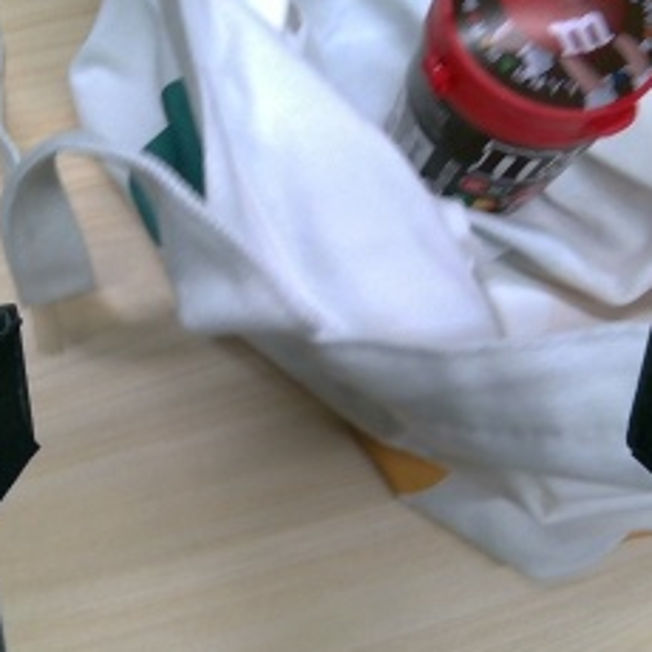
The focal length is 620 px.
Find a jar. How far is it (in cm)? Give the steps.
Pixel: (520, 83)
Edge pixels: (406, 100), (639, 100)
Size in the image = 639 - 406 = 233 px
True size: about 6.2 cm
Depth = focal length * true size / size in the image = 620 * 6.2 / 233 = 16.5 cm
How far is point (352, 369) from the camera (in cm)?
13.3
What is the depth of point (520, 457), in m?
0.137
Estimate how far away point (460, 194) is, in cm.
19.9
